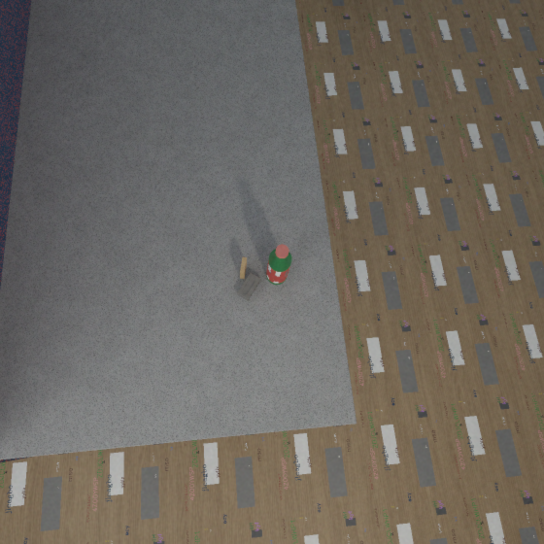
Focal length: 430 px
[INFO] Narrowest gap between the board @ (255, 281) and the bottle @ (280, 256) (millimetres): 18 mm
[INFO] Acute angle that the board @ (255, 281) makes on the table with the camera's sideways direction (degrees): 60°
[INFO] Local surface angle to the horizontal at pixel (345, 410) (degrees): 0°
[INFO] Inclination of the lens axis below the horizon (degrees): 71°
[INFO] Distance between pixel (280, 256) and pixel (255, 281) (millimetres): 169 mm
